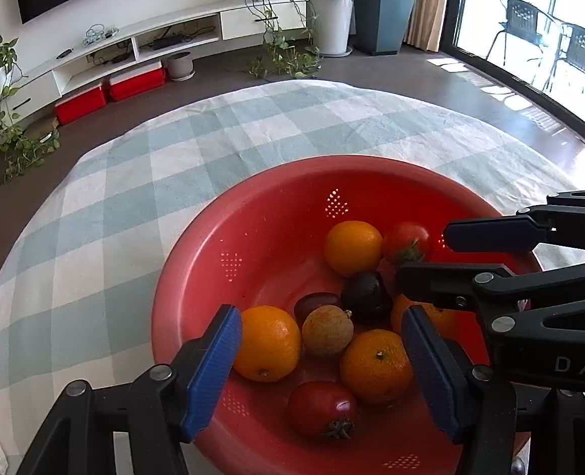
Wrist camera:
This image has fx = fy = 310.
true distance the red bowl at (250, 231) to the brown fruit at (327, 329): 73 millimetres
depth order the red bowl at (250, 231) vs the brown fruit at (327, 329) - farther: the red bowl
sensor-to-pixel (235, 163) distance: 288 millimetres
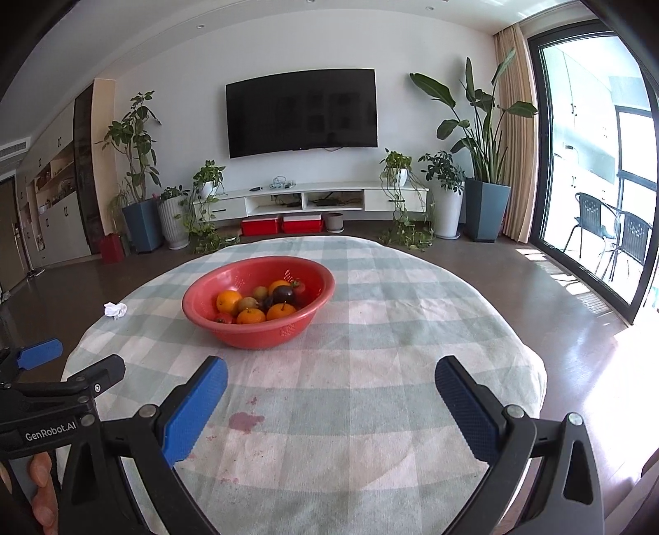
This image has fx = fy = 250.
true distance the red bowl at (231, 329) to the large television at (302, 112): 2246 millimetres
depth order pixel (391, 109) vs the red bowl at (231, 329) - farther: pixel (391, 109)
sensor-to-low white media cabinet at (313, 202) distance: 2174 millimetres
